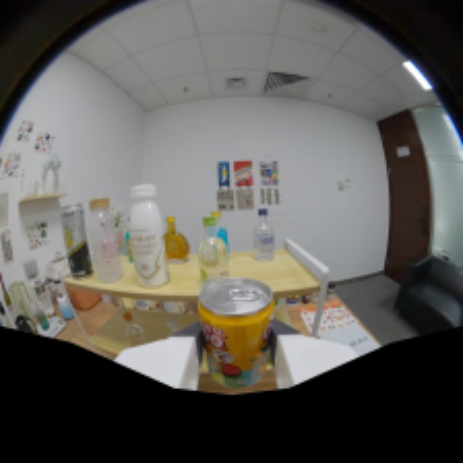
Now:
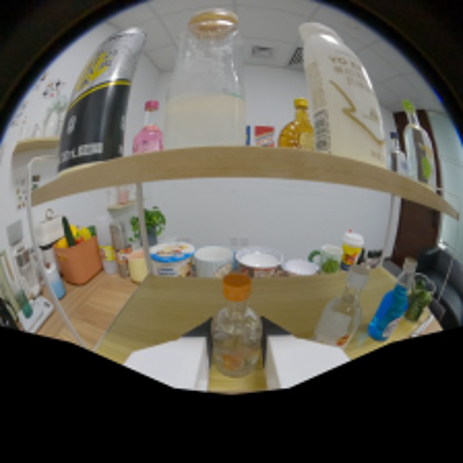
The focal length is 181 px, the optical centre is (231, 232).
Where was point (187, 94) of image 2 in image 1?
[98, 264]
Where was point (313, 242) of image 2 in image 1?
hidden
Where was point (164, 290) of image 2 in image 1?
hidden
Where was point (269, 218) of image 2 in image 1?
[252, 247]
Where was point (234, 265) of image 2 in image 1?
[189, 300]
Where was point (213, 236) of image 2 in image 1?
hidden
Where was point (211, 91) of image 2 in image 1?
[103, 264]
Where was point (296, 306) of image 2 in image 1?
hidden
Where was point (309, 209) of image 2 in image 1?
[290, 236]
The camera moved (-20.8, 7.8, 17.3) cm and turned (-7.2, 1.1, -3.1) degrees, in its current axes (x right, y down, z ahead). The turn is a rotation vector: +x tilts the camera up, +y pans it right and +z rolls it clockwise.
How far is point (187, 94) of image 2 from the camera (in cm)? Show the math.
Same point in image 1: (98, 264)
Lens distortion: too large to triangulate
Depth ≈ 6.5 cm
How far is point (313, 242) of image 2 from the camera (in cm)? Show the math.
Same point in image 1: hidden, so can't triangulate
Depth ≈ 199.5 cm
